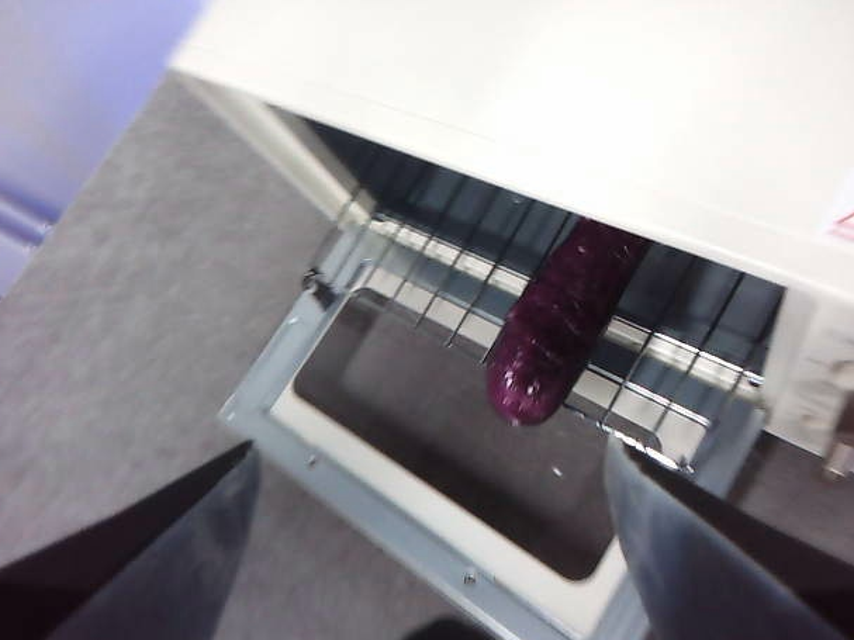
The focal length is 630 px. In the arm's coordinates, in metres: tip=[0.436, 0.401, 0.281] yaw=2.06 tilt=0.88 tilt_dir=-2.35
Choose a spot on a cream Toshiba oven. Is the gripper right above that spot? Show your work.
Cream Toshiba oven: at (457, 131)
Spot straight below the gripper: (582, 572)
Gap right in the image ~ -0.008 m
Gap up in the image ~ 0.126 m
Image right, in the arm's axes = (cos(yaw), sin(yaw)) = (cos(2.06), sin(2.06)) = (-0.470, 0.883)
Image up, in the arm's axes = (-sin(yaw), cos(yaw)) = (-0.883, -0.470)
Move = gap right * image right + gap up * image up = -0.008 * (-0.470, 0.883) + 0.126 * (-0.883, -0.470) = (-0.107, -0.066) m
New position = tip + move = (0.436, 0.401) + (-0.107, -0.066) = (0.329, 0.335) m
Length of the move = sqrt((-0.107)**2 + (-0.066)**2) = 0.126 m
Lined up (within 0.02 m)? 0.126 >= 0.02, so no
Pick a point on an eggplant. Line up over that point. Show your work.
Eggplant: at (557, 321)
Spot straight below the gripper: (582, 572)
Gap right in the image ~ 0.011 m (measured parallel to the ground, though from here the point appears left of the landing spot)
Gap up in the image ~ 0.094 m
Image right, in the arm's axes = (cos(yaw), sin(yaw)) = (cos(2.06), sin(2.06)) = (-0.470, 0.883)
Image up, in the arm's axes = (-sin(yaw), cos(yaw)) = (-0.883, -0.470)
Move = gap right * image right + gap up * image up = 0.011 * (-0.470, 0.883) + 0.094 * (-0.883, -0.470) = (-0.088, -0.034) m
New position = tip + move = (0.436, 0.401) + (-0.088, -0.034) = (0.348, 0.367) m
Length of the move = sqrt((-0.088)**2 + (-0.034)**2) = 0.094 m
Lined up before the move (within 0.02 m)? 0.094 >= 0.02, so no
